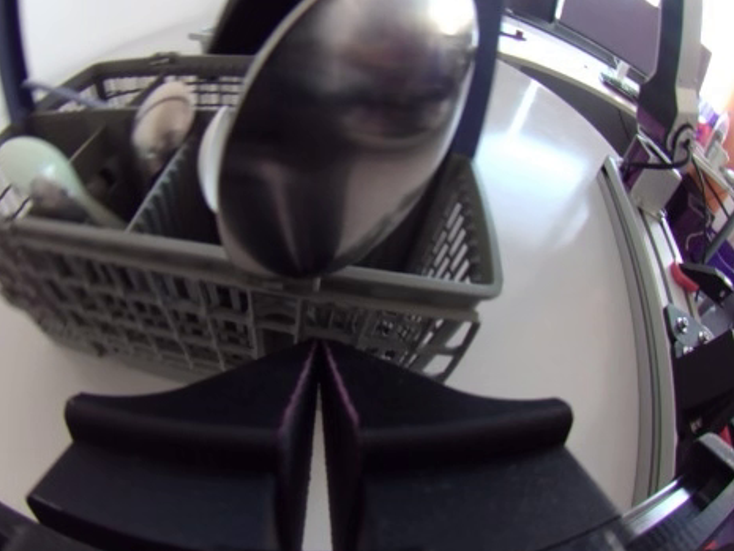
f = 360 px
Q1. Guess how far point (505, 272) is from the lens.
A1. 0.270 metres

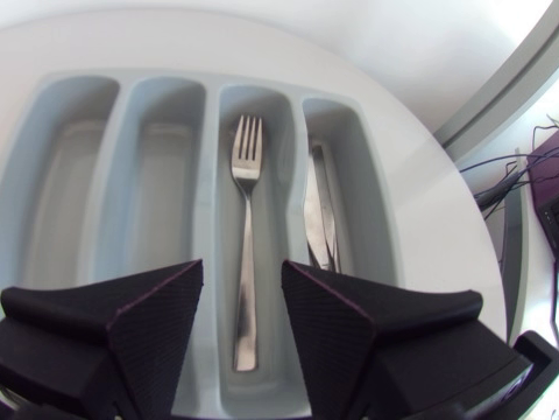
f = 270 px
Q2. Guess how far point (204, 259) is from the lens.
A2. 0.158 metres

